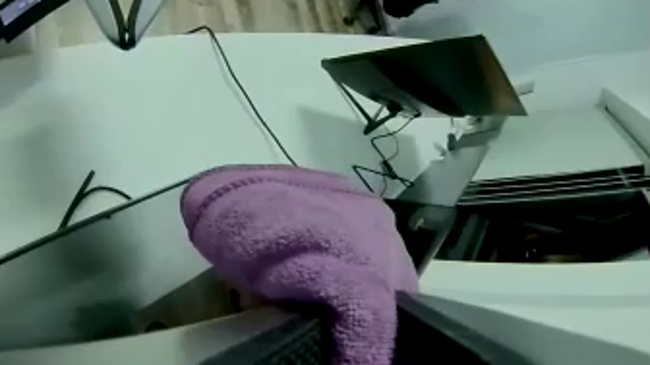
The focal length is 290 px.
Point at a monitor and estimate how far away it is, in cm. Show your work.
Pixel: (449, 78)
Edge pixels: (336, 80), (506, 75)
Size in pixels = √((506 − 336)² + (80 − 75)²) = 170 px
Real size ≈ 39.6 cm
Distance = focal length × real size ÷ size in pixels = 290 × 39.6 ÷ 170 = 67.6 cm
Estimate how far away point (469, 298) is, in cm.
57.4
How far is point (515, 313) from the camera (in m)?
0.499
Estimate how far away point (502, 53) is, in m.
2.411
